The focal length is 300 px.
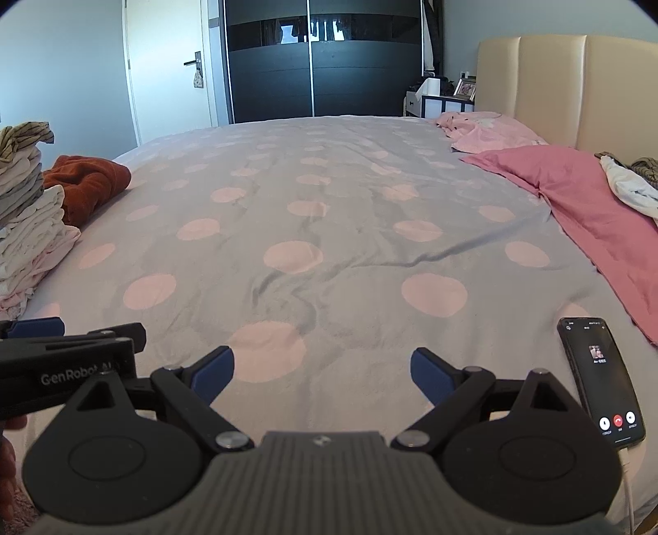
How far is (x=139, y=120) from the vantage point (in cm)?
218.5

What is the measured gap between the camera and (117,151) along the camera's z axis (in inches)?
80.36

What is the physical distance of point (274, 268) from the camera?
1.146 ft

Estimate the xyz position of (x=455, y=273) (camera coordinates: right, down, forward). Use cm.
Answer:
(14.8, -0.2, 32.8)

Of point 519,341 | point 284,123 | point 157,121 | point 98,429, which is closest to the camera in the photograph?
point 98,429

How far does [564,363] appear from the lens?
0.21 meters

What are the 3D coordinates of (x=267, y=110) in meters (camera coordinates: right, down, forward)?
(-0.472, -1.344, 2.239)

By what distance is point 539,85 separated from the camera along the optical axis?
803 mm

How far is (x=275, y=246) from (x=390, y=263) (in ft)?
0.48

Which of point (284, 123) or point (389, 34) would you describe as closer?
point (284, 123)

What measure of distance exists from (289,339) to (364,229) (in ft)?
0.71

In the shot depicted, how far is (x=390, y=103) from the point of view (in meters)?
2.12

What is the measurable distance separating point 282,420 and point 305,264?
0.19 m

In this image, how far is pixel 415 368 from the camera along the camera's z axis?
0.405 ft

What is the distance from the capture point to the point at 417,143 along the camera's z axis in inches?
35.78

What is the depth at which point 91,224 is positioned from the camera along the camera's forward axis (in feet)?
1.62

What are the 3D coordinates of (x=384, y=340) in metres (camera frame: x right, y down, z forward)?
(0.051, 0.056, 0.256)

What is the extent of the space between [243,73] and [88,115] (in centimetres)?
130.7

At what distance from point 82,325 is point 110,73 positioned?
271.1 centimetres

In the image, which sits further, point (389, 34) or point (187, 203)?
point (389, 34)

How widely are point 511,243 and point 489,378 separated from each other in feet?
1.24

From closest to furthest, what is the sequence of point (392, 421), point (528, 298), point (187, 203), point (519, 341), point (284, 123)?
point (392, 421) → point (519, 341) → point (528, 298) → point (187, 203) → point (284, 123)

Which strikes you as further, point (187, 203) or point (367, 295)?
point (187, 203)
